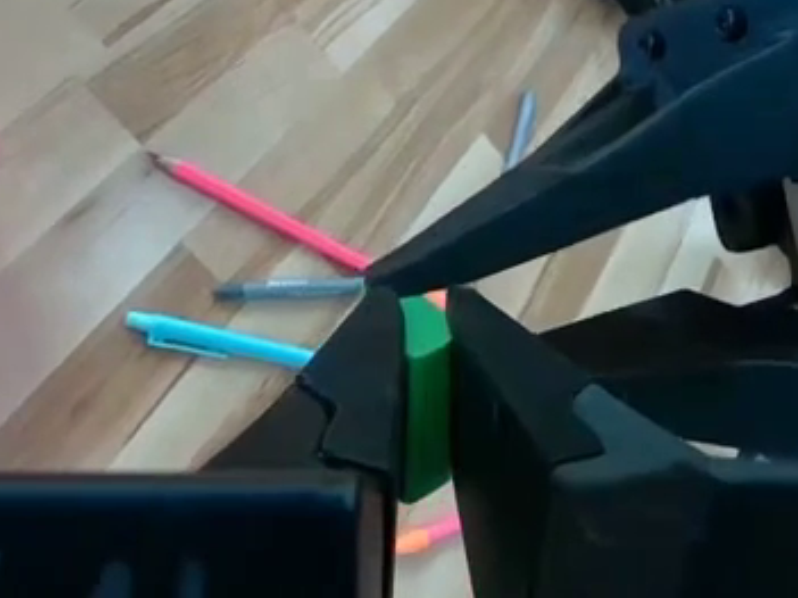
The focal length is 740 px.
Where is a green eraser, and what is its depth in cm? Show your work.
Location: (424, 394)
Edges: (424, 296), (429, 494)
Apparent span = sqrt((429 - 424)**2 + (494 - 296)**2) = 198 px
Real span ~ 2.5 cm
Depth = focal length * real span / apparent span = 740 * 2.5 / 198 = 9.3 cm
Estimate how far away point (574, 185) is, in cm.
13.4
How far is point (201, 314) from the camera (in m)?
0.345
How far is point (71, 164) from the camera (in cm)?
32.7
